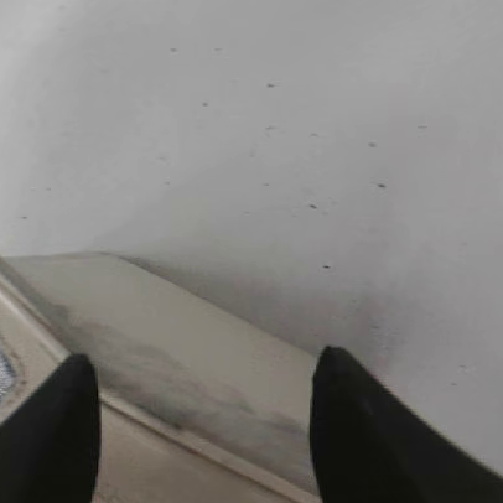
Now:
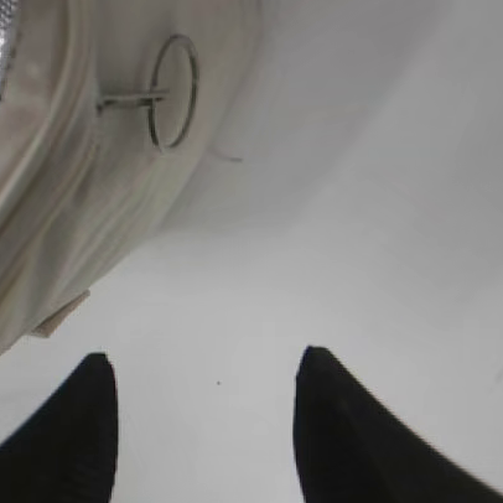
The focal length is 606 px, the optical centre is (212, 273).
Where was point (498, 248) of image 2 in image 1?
out of view
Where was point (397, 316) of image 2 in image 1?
out of view
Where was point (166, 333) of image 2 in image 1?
out of view
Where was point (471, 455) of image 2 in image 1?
out of view
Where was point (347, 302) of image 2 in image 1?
out of view
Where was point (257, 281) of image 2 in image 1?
out of view
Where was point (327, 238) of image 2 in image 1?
out of view
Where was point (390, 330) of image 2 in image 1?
out of view
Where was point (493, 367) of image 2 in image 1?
out of view
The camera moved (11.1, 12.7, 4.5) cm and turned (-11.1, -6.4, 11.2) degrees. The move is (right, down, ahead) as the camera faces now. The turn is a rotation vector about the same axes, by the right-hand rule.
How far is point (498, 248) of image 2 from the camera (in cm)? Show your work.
Match in image 1: out of view, so can't triangulate
Depth ≈ 19.9 cm
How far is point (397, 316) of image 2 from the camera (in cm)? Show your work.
Match in image 1: out of view, so can't triangulate
Depth ≈ 21.5 cm
